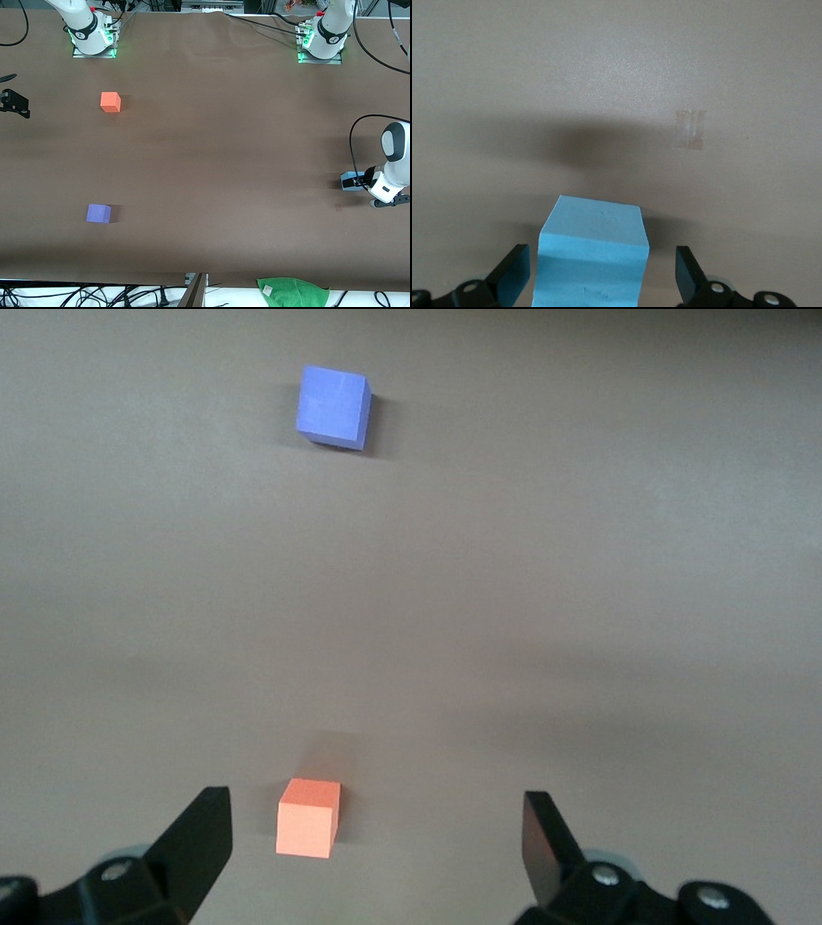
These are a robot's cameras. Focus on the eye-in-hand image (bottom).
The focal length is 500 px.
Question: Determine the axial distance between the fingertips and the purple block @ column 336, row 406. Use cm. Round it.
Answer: Approx. 34 cm

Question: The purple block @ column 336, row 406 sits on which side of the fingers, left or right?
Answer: Left

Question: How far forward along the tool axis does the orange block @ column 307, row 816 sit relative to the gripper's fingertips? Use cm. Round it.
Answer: Approx. 37 cm

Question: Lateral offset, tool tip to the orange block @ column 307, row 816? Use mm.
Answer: 104 mm to the left

